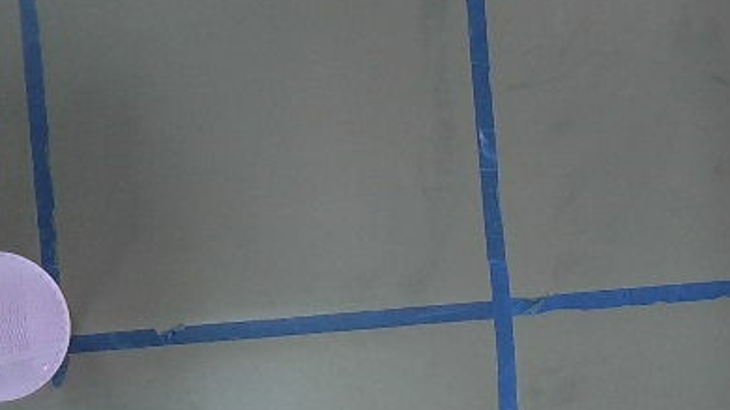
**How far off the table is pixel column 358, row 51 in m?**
0.000 meters

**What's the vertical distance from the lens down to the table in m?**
0.479 meters

